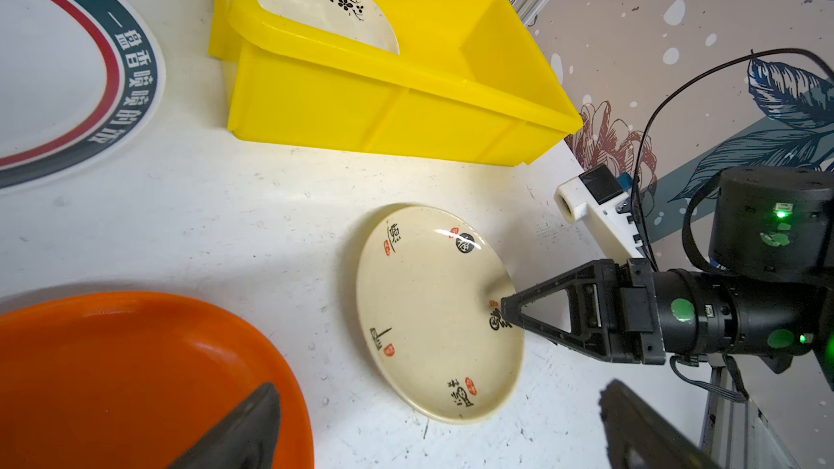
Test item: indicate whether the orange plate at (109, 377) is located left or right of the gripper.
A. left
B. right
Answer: A.
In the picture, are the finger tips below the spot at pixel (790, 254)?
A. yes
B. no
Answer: A.
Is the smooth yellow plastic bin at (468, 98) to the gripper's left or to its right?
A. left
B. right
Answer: B.
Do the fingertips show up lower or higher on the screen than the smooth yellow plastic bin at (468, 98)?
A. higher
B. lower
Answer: B.
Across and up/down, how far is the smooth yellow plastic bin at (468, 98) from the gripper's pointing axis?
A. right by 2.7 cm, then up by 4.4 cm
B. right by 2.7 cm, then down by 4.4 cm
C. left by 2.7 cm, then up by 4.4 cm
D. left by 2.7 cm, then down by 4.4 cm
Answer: A.
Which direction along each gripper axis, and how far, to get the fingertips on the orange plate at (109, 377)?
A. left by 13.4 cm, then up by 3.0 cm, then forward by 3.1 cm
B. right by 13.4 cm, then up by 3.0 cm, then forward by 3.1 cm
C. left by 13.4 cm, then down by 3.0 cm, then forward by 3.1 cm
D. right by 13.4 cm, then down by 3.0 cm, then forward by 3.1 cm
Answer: C.
